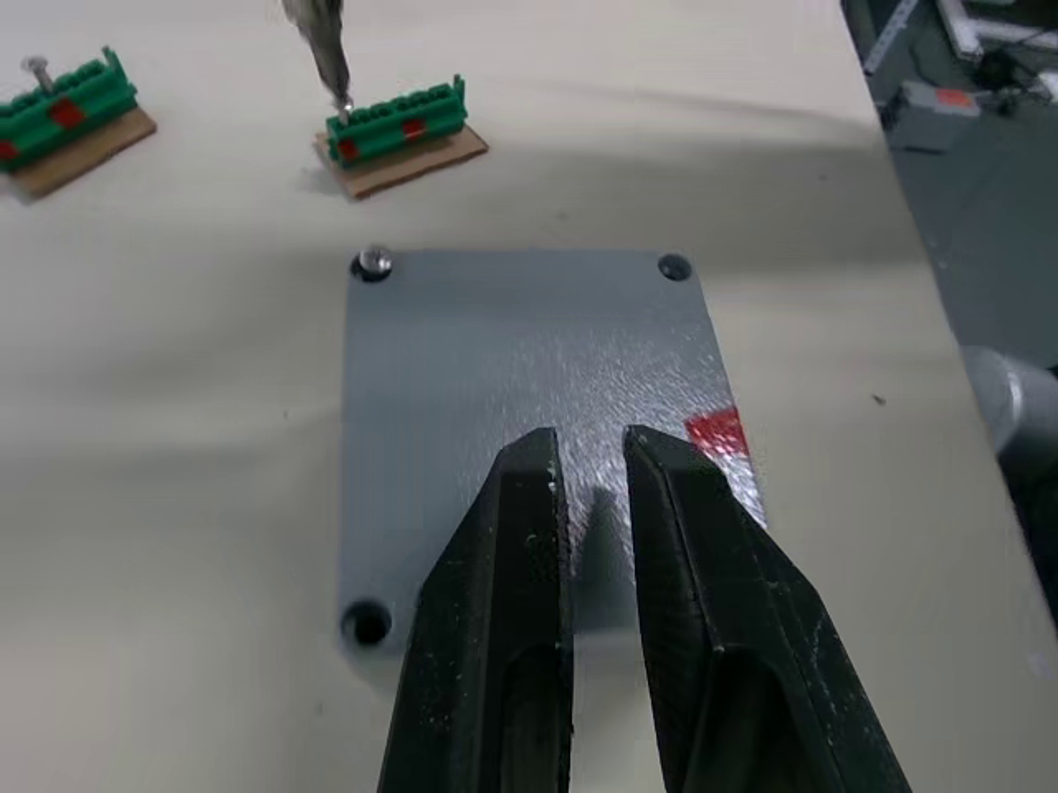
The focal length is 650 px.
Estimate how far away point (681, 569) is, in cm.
6.7
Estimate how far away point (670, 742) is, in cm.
7.1
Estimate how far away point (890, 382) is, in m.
0.202
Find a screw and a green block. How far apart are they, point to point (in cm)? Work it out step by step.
Screw: pixel (35, 65), depth ≈ 18.4 cm
Green block: pixel (384, 128), depth ≈ 20.6 cm
Difference across the image ≈ 9.5 cm
Depth difference = 20.6 - 18.4 = 2.2 cm
Distance = √(difference across the image² + depth difference²) = √(9.5² + 2.2²) = 9.8 cm
